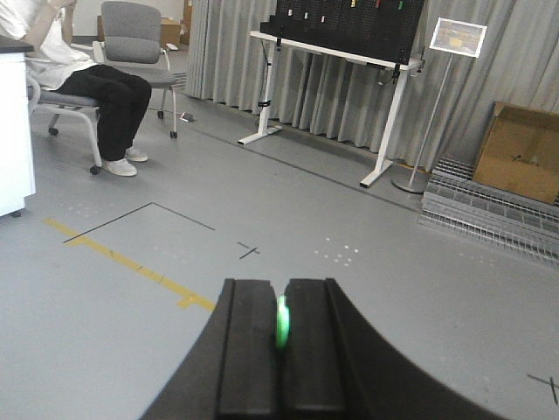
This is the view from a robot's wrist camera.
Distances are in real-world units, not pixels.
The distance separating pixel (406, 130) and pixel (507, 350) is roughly 2.09 m.
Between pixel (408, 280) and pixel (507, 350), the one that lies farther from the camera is pixel (408, 280).
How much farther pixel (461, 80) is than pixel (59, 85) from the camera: 0.94 m.
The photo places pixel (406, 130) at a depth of 3.48 m.
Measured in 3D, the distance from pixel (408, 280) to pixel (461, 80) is 1.83 m.
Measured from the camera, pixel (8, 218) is 1.99 m away.
